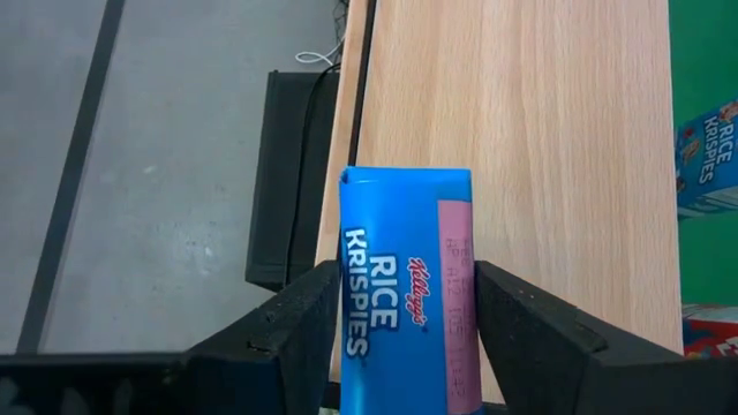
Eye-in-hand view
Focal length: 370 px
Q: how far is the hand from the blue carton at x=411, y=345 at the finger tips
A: Around 0.8 in.
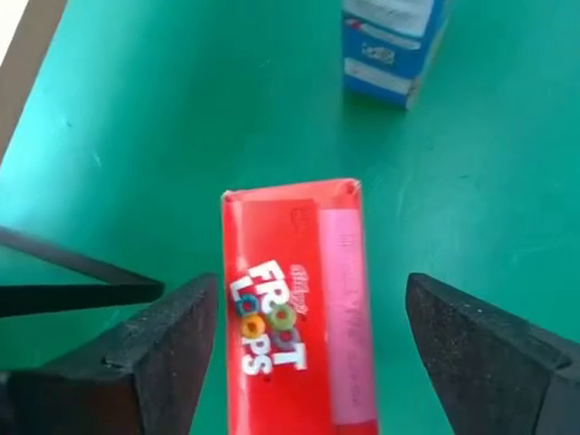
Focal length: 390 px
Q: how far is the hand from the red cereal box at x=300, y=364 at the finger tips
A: Around 0.8 in.
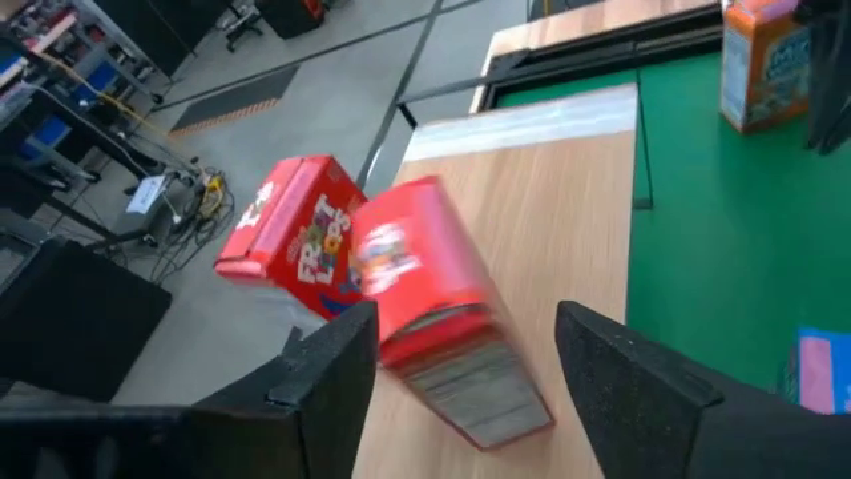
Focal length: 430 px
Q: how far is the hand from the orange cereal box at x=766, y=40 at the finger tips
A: Around 15.7 in.
